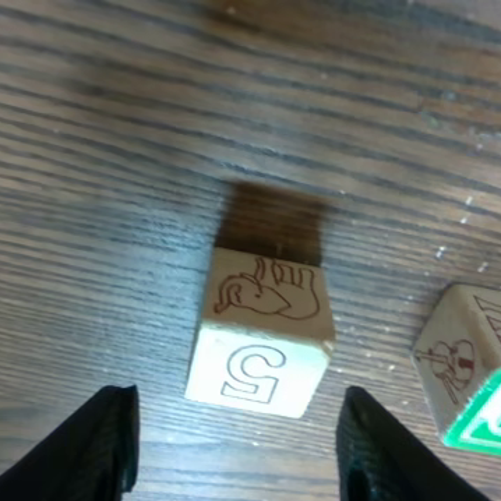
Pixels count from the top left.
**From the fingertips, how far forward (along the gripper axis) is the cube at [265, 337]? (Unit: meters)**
0.010 m.

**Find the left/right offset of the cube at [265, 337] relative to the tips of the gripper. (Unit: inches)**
Right 0.4 in.

